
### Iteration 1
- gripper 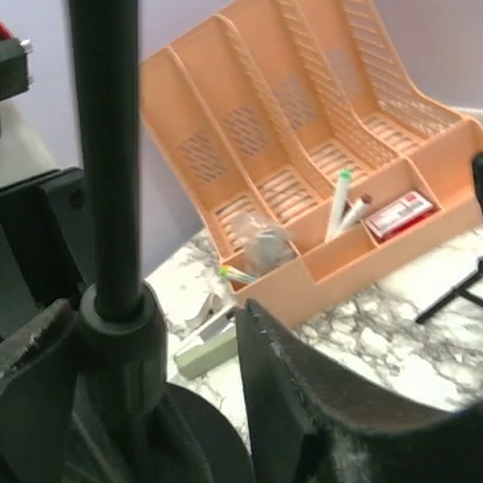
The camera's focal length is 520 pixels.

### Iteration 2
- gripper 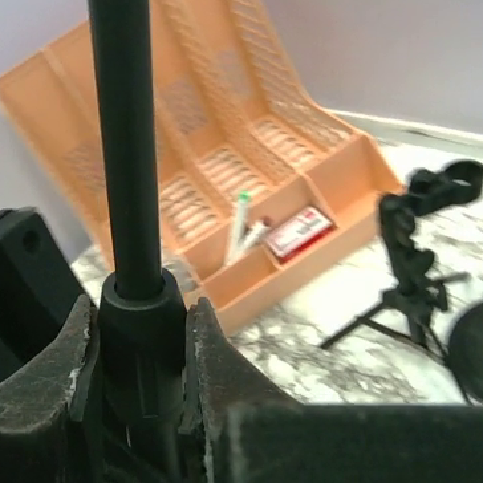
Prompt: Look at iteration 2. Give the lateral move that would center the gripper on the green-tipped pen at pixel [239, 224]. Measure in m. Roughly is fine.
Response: right 0.07 m

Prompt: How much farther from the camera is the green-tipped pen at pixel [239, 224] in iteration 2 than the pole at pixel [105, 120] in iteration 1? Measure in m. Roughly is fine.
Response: 0.48 m

